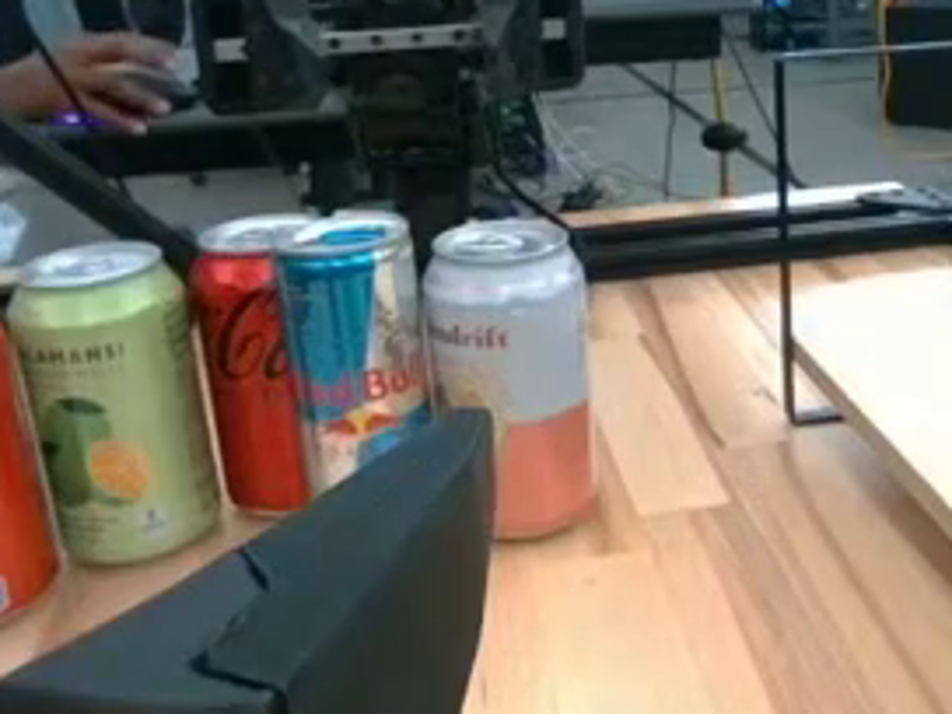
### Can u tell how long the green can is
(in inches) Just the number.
5.1

